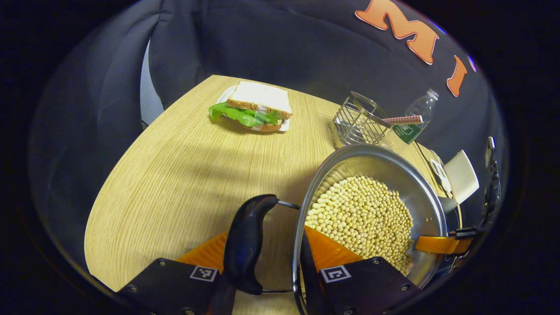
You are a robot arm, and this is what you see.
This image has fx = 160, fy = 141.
> Which one is less deep in the scene, the spot at pixel [202, 175] or the sandwich at pixel [252, 109]?
The spot at pixel [202, 175].
> Straight-line distance, the spot at pixel [153, 205] to the sandwich at pixel [252, 109]?
19.8 cm.
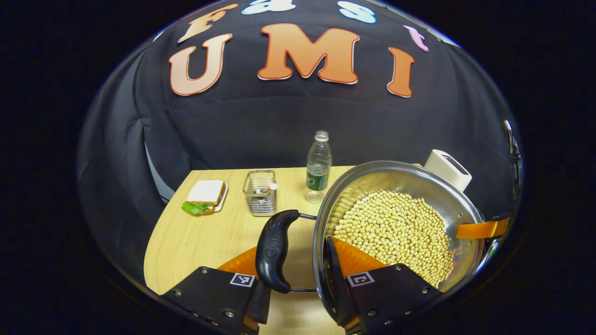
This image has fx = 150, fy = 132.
> Which one is less deep in the scene, the black side handle at pixel [274, 251] or the plate at pixel [223, 195]?
The black side handle.
> Straight-line distance, the spot at pixel [275, 247] to the steel pot at pixel [396, 223]?
17.6 cm.
